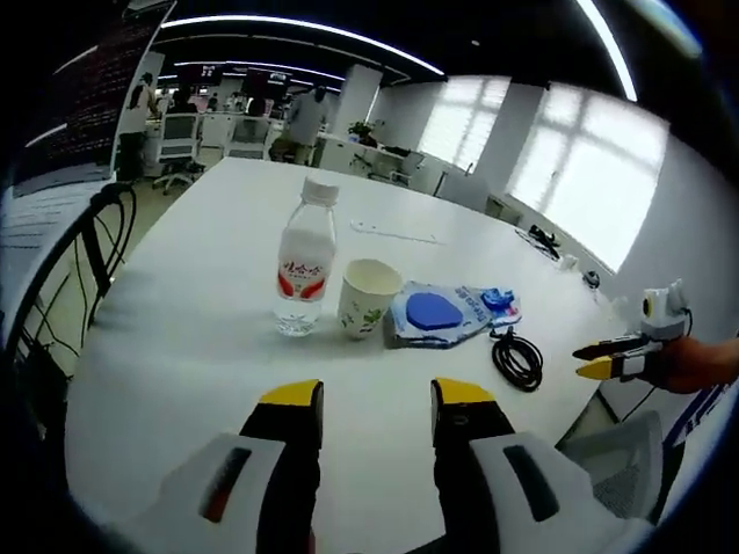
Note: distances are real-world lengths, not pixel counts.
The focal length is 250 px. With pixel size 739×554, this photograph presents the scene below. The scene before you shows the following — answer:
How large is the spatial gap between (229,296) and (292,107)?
2.70m

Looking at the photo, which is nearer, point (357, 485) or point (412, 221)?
point (357, 485)

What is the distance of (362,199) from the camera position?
787 millimetres

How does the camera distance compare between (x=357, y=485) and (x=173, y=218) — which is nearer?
(x=357, y=485)

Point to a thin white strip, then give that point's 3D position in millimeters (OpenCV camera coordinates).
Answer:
(399, 233), at (80, -116, 643)

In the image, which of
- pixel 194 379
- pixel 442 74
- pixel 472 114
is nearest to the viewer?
pixel 194 379

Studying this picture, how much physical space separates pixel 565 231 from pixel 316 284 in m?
2.79

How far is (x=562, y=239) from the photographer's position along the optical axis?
198.1cm

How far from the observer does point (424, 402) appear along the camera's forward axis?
0.25 m

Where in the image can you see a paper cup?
(368, 298)

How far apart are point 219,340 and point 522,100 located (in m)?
3.86

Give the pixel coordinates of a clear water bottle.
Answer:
[306,263]

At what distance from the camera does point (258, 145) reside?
6.784 feet

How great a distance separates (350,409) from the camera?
0.22 m

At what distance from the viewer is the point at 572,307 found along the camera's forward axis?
26.57 inches

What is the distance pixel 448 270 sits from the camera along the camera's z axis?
552 mm

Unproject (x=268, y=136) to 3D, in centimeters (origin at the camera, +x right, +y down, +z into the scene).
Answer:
(-105.2, -144.2, 206.7)

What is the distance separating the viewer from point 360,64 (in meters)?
4.31

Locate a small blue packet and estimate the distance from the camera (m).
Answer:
(498, 300), 0.458 m

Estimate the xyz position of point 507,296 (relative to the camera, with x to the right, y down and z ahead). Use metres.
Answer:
(0.300, 0.042, 0.473)

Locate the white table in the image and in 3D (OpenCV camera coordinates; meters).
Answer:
(173,347), at (-0.216, 0.077, 0.197)

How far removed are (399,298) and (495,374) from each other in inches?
7.71

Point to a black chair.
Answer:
[55,253]
